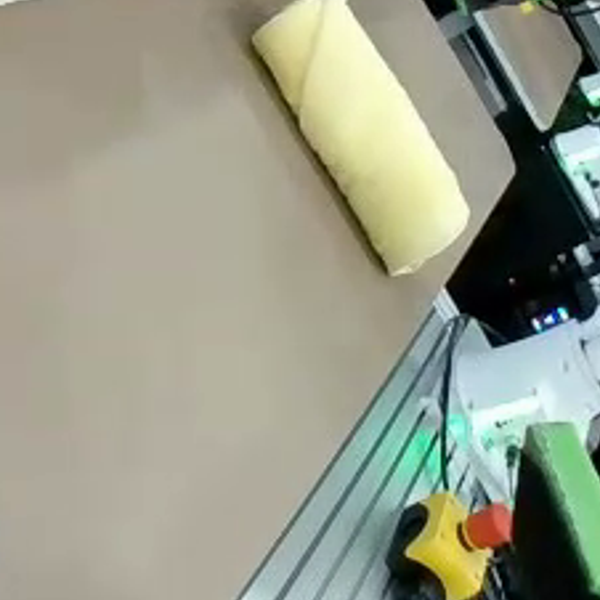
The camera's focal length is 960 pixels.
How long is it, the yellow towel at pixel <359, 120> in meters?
It comes to about 0.208 metres.
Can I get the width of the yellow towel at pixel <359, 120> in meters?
Probably around 0.080 metres.
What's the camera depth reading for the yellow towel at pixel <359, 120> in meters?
About 0.686 metres from the camera.
